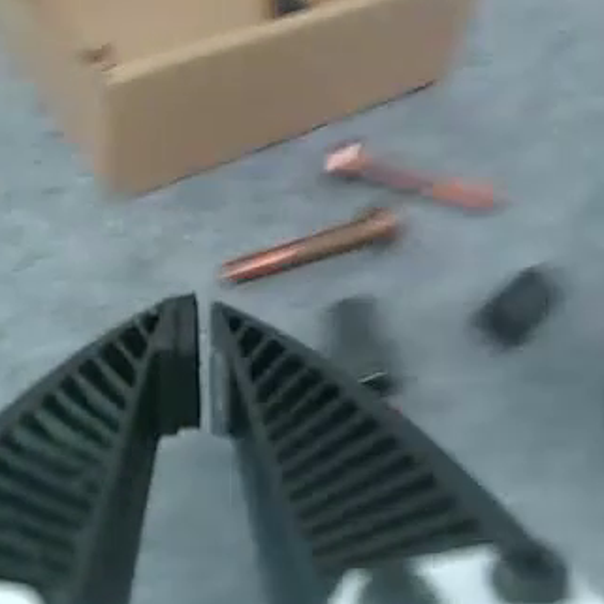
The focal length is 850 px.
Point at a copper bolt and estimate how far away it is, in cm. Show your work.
Location: (379, 224)
Edges: (223, 278), (399, 219)
Size in pixels = √((399 - 223)² + (278 - 219)²) = 186 px
Physical size ≈ 7.4 cm
Depth = focal length · physical size / size in pixels = 850 · 7.4 / 186 = 33.8 cm
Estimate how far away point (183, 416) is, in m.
0.118
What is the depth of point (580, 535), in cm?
26.9
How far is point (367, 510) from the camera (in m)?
0.084
